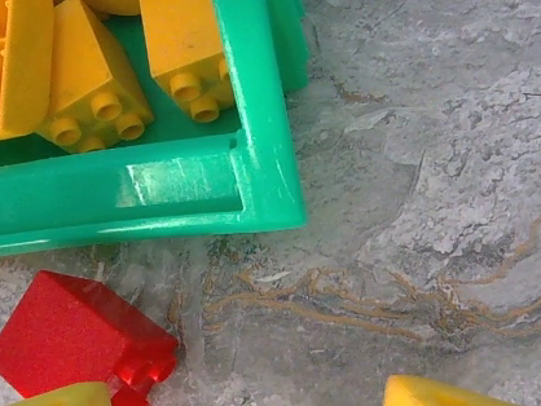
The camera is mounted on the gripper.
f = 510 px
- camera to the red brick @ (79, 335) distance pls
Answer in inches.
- About 5.4 inches from the camera.
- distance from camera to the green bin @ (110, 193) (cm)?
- Roughly 13.7 centimeters.
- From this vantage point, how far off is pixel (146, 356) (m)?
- Depth: 0.142 meters.
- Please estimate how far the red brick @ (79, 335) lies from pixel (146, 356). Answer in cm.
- Close to 2.0 centimeters.
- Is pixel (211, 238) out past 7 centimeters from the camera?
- yes
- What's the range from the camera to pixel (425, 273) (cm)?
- 14.9 centimeters, roughly.
